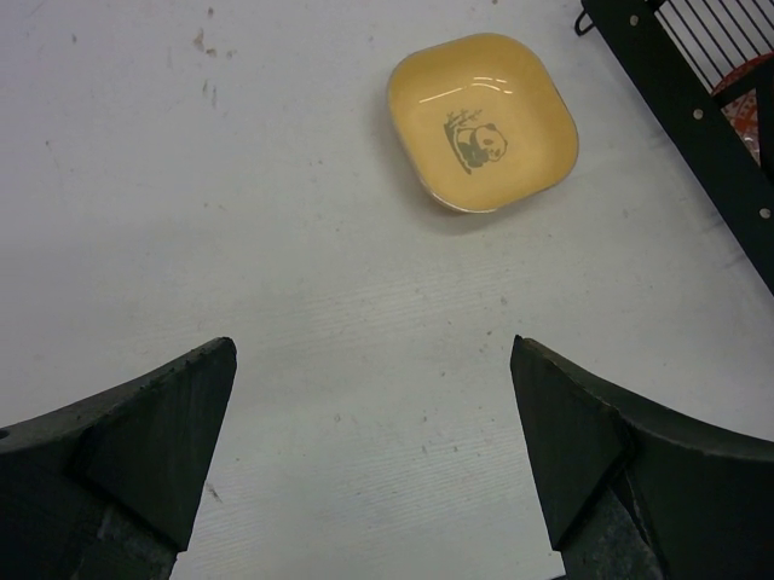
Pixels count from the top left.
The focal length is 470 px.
The sideways correction needed to align the end effector with the yellow plate near (485, 126) is 8.9 centimetres right.
The yellow plate near (485, 126) lies ahead of the gripper tips, along the gripper axis, by 29.7 centimetres.
Relative to the jaws, the side-to-side position of the dish rack near (703, 99) is 25.5 centimetres right.
Along where the gripper points, the separation between its tips and the dish rack near (703, 99) is 27.8 centimetres.
